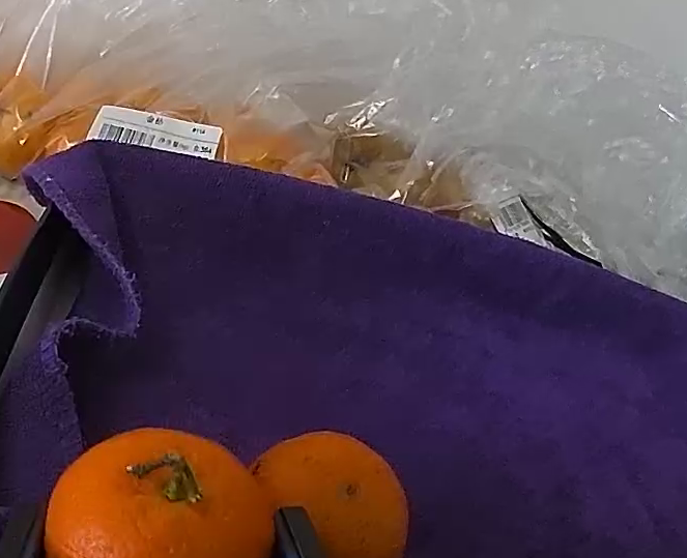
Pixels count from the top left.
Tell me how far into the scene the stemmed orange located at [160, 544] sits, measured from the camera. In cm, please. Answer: Approx. 8.8 centimeters.
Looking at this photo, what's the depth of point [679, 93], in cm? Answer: Approx. 33.1 centimeters.
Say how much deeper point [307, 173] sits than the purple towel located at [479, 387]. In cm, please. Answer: Approx. 5.5 centimeters.
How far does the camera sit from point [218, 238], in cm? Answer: Approx. 22.8 centimeters.
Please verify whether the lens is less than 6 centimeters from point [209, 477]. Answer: No.
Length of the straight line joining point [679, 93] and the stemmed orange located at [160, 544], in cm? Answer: Approx. 36.9 centimeters.
